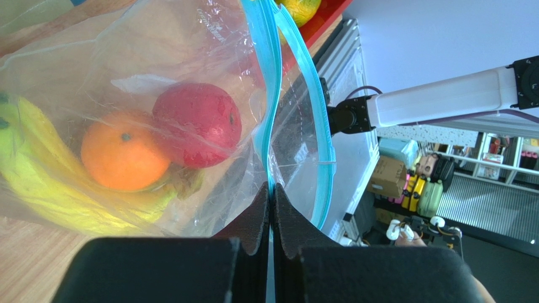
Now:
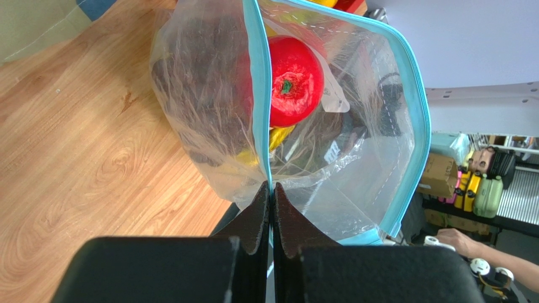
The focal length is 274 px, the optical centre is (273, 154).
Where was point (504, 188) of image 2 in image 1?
[444, 191]
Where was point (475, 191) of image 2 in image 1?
[419, 193]
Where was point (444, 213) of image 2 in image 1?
[392, 212]
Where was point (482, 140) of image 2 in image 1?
[429, 147]
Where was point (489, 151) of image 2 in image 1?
[433, 157]
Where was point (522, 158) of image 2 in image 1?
[459, 165]
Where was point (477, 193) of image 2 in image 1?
[421, 195]
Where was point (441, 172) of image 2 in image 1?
[392, 175]
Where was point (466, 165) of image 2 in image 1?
[414, 169]
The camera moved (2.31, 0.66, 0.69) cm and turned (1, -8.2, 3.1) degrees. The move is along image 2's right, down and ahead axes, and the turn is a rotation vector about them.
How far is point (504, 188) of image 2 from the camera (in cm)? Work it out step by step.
In image 1: (444, 191)
Lens distortion: small
With the camera's turn undone = (444, 191) rotated by (-1, 8.2, -3.1) degrees = (507, 189)
Parallax in x = 507 - 504 = 3 px, too small to triangulate
Estimated depth ≈ 353.6 cm
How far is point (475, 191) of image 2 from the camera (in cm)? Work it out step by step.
In image 1: (419, 193)
Lens distortion: small
With the camera's turn undone = (419, 193) rotated by (-1, 8.2, -3.1) degrees = (477, 192)
Parallax in x = 477 - 475 = 2 px, too small to triangulate
Estimated depth ≈ 340.0 cm
